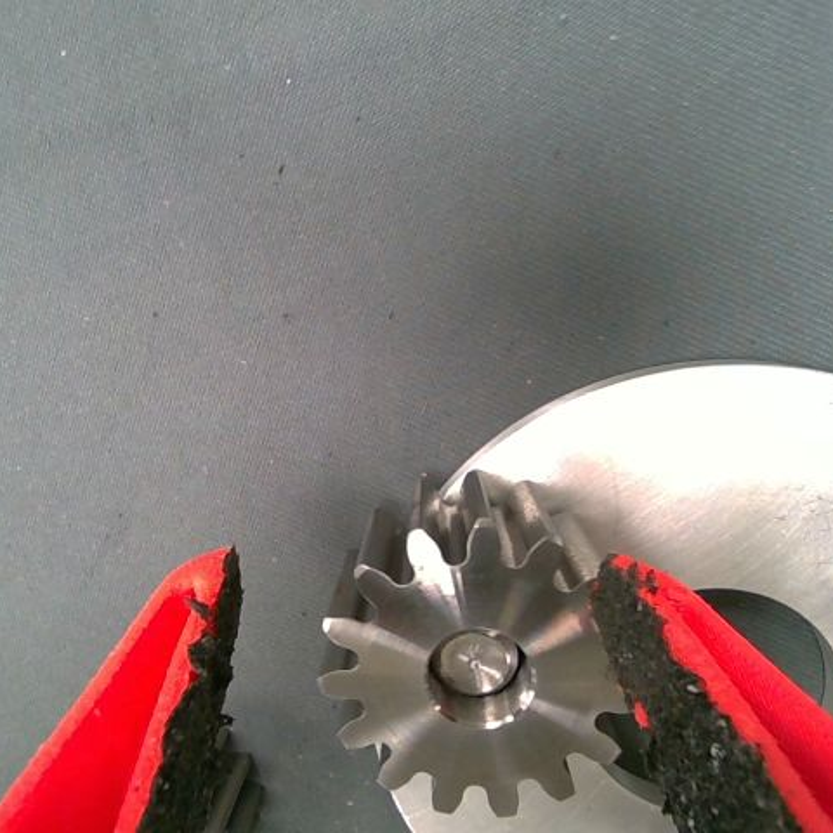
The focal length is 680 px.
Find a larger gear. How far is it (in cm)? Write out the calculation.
Position in the image: (471, 686)
Endpoints: (363, 705), (594, 629)
Span in the image = sqrt((594 - 363)^2 + (705 - 629)^2) = 243 px
Real span: about 3.5 cm
Distance = focal length * real span / span in the image = 680 * 3.5 / 243 = 9.8 cm
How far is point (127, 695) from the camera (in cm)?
6.7
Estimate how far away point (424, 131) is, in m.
0.102
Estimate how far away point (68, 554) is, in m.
0.137
